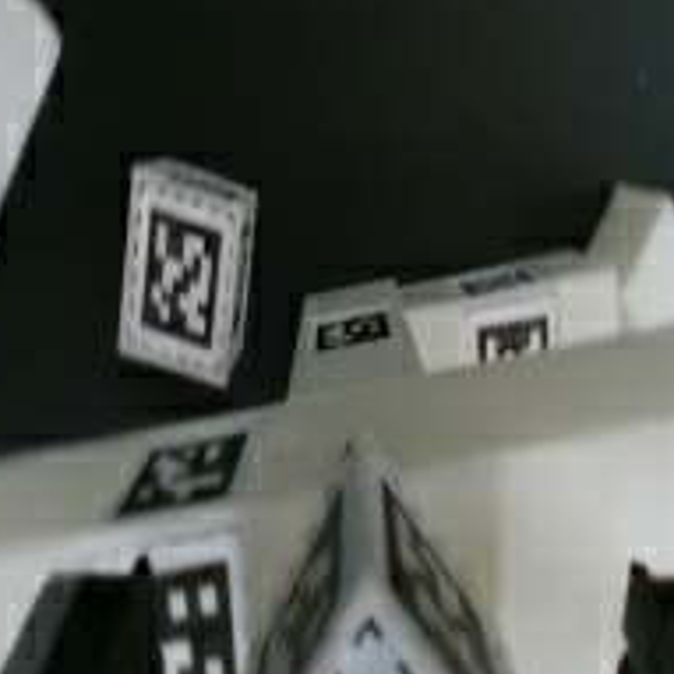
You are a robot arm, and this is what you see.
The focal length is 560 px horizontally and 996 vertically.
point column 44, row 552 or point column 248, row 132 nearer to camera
point column 44, row 552
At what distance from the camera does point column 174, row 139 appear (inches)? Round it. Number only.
7
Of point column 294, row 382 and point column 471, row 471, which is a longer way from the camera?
point column 294, row 382
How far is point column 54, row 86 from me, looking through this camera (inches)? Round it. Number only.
7
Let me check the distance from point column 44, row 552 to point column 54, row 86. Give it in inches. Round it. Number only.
5
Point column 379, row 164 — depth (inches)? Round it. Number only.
7
